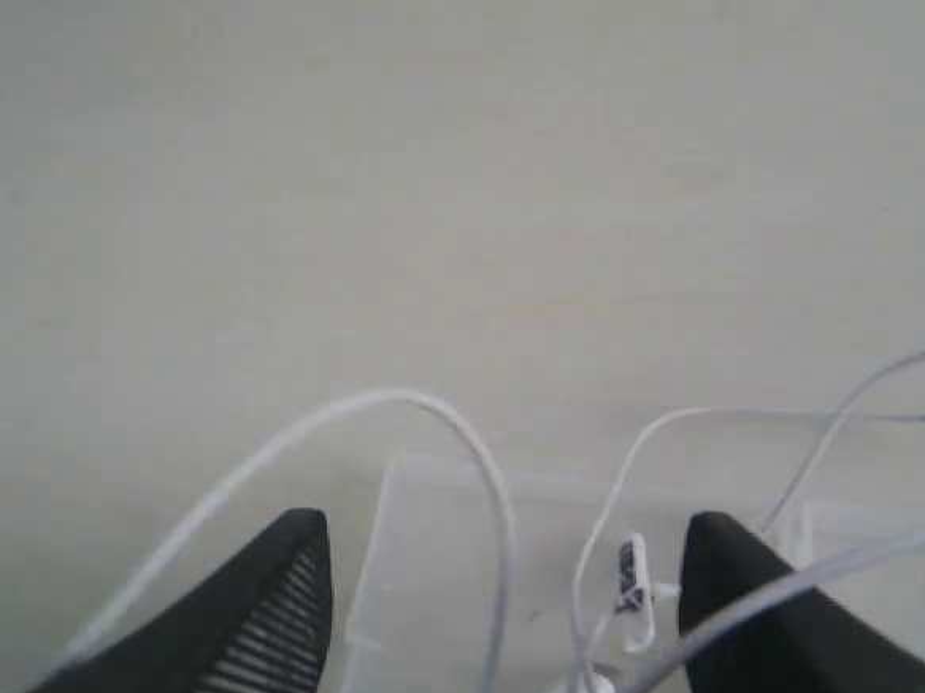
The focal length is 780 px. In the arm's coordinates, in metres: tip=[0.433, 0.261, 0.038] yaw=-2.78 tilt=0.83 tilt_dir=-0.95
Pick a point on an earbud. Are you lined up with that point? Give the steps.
Earbud: at (632, 590)
Spot straight below the gripper: (576, 612)
Offset right in the picture ≈ 0.013 m
Offset up in the picture ≈ 0.005 m
Picture right, in the arm's axes = (cos(yaw), sin(yaw)) = (cos(-2.78), sin(-2.78)) = (-0.935, -0.354)
Picture up, in the arm's axes = (-sin(yaw), cos(yaw)) = (0.354, -0.935)
Move = offset right × picture right + offset up × picture up = 0.013 × (-0.935, -0.354) + 0.005 × (0.354, -0.935) = (-0.010, -0.009) m
New position = tip + move = (0.433, 0.261) + (-0.010, -0.009) = (0.423, 0.252) m
Length of the move = √((-0.010)² + (-0.009)²) = 0.013 m
Lined up (within 0.02 m)? 0.013 < 0.02, so yes
